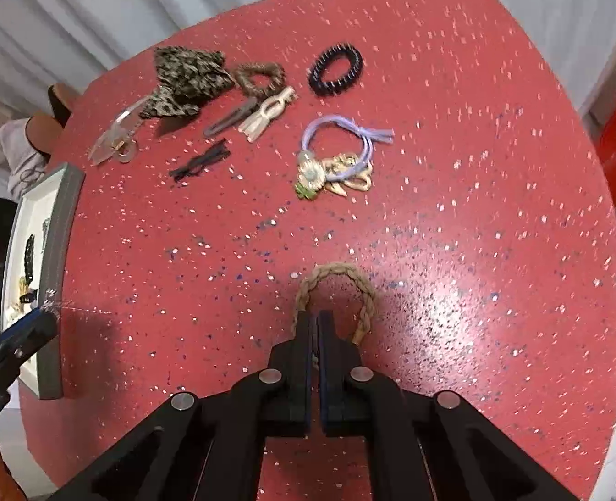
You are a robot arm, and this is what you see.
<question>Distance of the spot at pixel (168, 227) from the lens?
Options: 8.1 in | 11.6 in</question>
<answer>8.1 in</answer>
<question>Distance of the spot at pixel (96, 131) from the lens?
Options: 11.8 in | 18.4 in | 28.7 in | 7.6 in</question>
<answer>11.8 in</answer>
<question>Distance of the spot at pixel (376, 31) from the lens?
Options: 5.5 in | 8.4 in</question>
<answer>8.4 in</answer>
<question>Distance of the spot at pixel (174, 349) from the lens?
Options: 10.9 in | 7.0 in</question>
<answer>7.0 in</answer>
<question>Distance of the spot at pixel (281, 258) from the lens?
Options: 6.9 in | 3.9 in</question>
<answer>6.9 in</answer>
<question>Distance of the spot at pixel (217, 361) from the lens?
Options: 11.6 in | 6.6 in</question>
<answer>6.6 in</answer>
